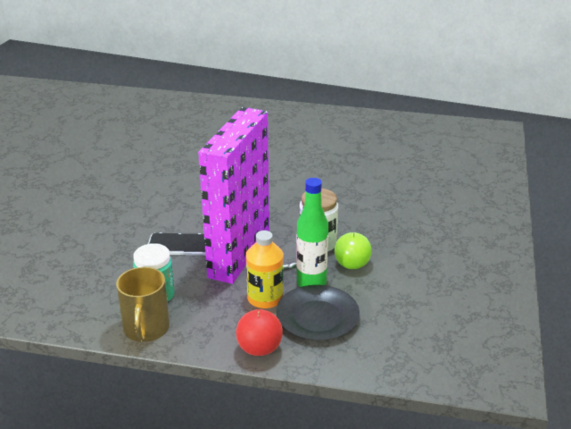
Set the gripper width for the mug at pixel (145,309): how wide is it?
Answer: 0.08 meters
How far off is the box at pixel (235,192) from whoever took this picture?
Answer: 1.50 meters
